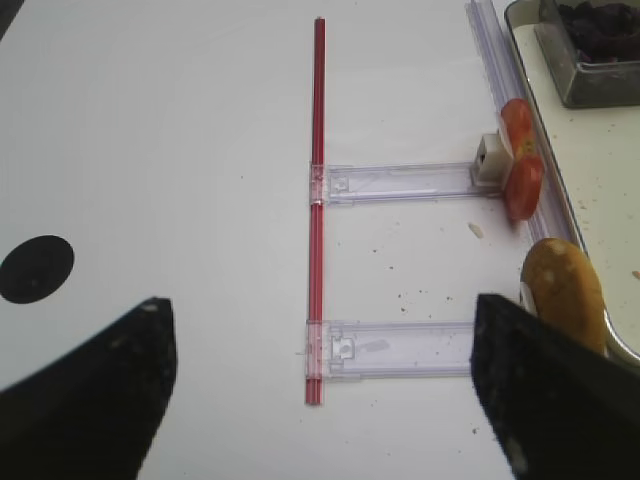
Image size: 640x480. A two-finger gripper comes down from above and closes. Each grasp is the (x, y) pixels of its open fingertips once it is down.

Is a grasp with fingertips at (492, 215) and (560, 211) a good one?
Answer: Yes

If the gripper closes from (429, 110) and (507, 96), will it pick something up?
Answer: No

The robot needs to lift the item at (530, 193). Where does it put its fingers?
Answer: [[451, 167], [559, 173]]

